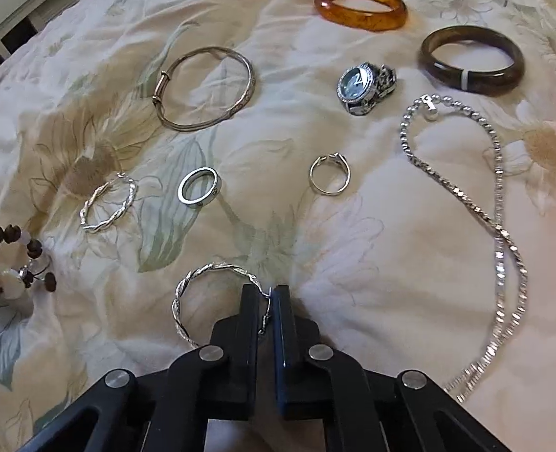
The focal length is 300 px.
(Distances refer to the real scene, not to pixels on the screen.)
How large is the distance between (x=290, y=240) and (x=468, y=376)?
0.290 ft

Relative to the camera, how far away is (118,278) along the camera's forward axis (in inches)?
4.47

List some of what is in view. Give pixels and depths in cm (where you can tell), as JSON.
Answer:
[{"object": "twisted silver hoop", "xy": [203, 298]}, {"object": "silver chain", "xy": [497, 221]}, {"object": "watch", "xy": [363, 87], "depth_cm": 14.3}, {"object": "dark bangle", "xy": [470, 59]}, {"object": "floral bedspread", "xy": [305, 235], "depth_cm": 11.8}, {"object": "amber bangle", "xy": [361, 6]}]

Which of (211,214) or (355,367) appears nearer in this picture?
(355,367)

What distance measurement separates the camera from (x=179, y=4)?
0.209 meters

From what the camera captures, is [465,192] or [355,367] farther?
[465,192]

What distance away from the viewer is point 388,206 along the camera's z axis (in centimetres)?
11.3

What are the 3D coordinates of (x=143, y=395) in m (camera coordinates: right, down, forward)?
(-0.035, 0.045, 0.064)

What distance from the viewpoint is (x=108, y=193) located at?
0.488 ft

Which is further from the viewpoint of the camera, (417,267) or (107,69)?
(107,69)

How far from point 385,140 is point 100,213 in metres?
0.149

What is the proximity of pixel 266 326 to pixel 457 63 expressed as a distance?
186mm

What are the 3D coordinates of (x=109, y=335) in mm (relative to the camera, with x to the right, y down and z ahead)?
(-70, 47, 107)

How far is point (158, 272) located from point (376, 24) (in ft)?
0.678

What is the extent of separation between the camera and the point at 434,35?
158 mm

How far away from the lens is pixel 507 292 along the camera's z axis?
9.2cm

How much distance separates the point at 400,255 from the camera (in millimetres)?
102

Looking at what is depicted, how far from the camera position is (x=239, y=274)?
0.383 feet
